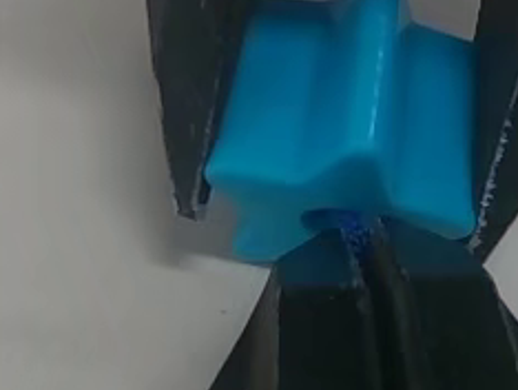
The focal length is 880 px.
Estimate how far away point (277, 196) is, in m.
0.104
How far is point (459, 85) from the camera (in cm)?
11.3
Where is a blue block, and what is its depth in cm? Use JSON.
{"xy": [346, 118], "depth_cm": 10.1}
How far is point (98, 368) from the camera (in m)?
0.112
